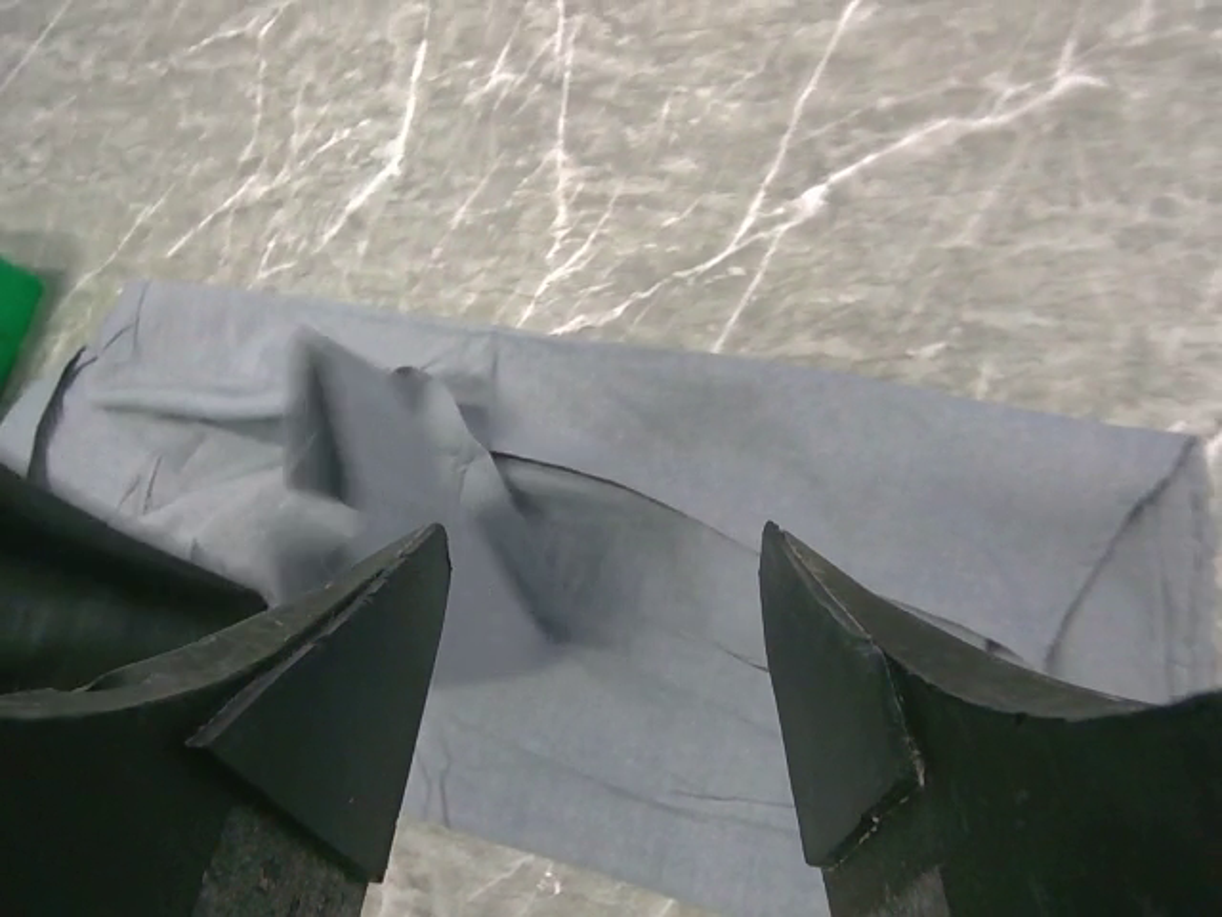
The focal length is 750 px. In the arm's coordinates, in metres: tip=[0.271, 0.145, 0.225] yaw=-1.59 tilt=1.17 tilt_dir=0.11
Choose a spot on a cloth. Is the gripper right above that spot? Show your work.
Cloth: at (434, 421)
Going straight down, the gripper lands at: (748, 616)
Offset right in the image ≈ -0.155 m
Offset up in the image ≈ 0.100 m
Image right, in the arm's axes = (cos(yaw), sin(yaw)) = (cos(-1.59), sin(-1.59)) = (-0.019, -1.000)
Image up, in the arm's axes = (-sin(yaw), cos(yaw)) = (1.000, -0.019)
Move = offset right × image right + offset up × image up = -0.155 × (-0.019, -1.000) + 0.100 × (1.000, -0.019) = (0.103, 0.153) m
Target = tip + move = (0.271, 0.145) + (0.103, 0.153) = (0.374, 0.298) m
Length of the move = √(0.103² + 0.153²) = 0.184 m
Lined up (within 0.02 m)? 0.184 ≥ 0.02, so no
